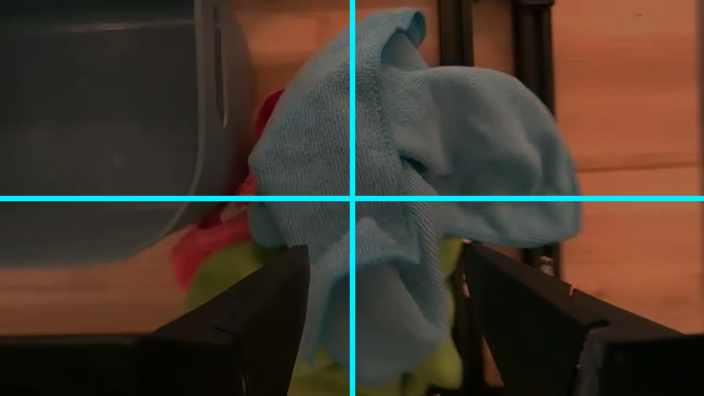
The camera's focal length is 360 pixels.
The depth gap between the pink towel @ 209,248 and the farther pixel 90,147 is 4.1 centimetres.
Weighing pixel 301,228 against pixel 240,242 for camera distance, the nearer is pixel 301,228.
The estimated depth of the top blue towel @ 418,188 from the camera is 18.3 centimetres.
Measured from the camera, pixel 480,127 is 20.8 centimetres away.
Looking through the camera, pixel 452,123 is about 20.7 centimetres away.
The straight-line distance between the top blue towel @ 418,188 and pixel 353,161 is 3.6 centimetres.
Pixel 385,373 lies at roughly 19.8 centimetres from the camera.
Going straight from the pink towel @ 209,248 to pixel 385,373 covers 13.3 centimetres.
